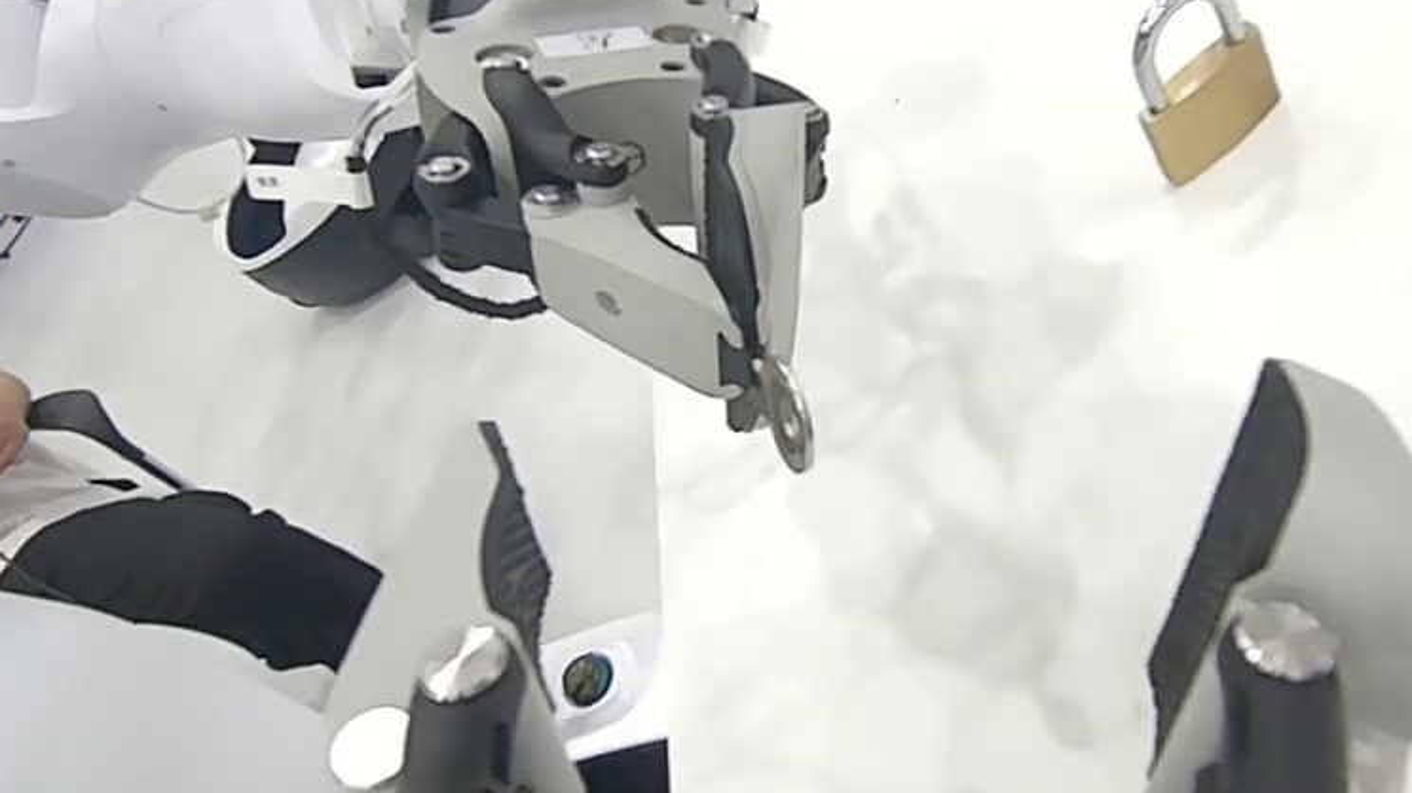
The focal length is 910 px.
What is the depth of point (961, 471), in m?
0.297
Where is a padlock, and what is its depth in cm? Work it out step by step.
Position in the image: (1207, 90)
Endpoints: (1142, 100), (1264, 47)
Size in the image = √((1264 − 1142)² + (100 − 47)²) = 133 px
Physical size ≈ 4.1 cm
Distance from the camera = focal length × physical size ÷ size in the image = 910 × 4.1 ÷ 133 = 28.1 cm
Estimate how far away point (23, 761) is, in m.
0.319
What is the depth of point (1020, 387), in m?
0.299
